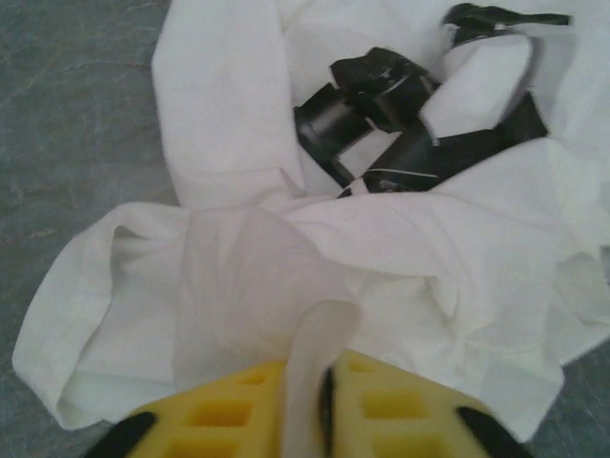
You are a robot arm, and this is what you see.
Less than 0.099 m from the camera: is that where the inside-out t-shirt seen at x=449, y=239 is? no
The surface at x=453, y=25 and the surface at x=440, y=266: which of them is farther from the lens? the surface at x=453, y=25
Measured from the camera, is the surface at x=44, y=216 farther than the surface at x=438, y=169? yes
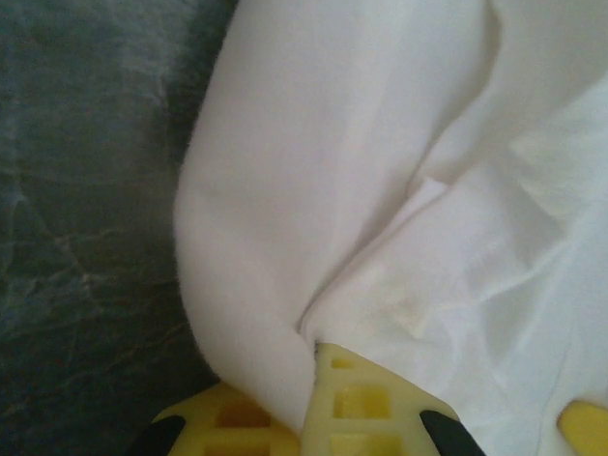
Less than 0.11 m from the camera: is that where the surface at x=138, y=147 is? yes
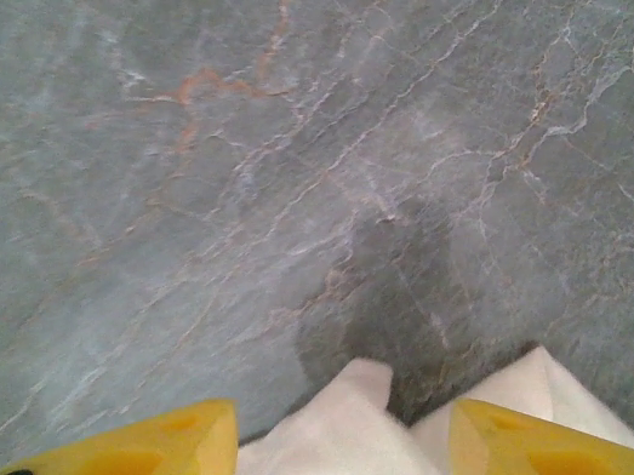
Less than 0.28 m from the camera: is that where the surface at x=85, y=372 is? yes
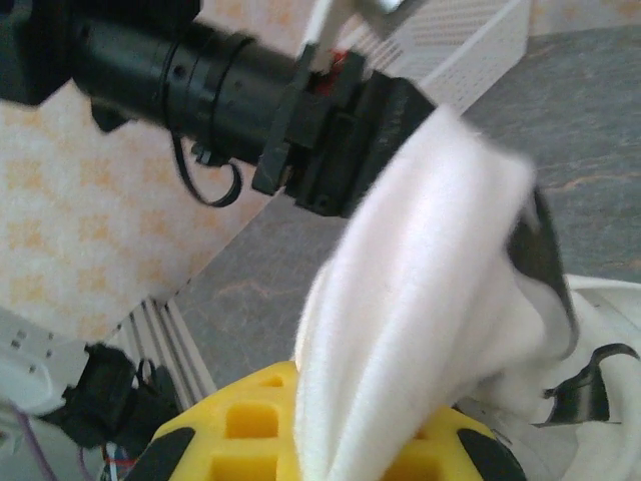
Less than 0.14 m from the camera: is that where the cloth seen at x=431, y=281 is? yes
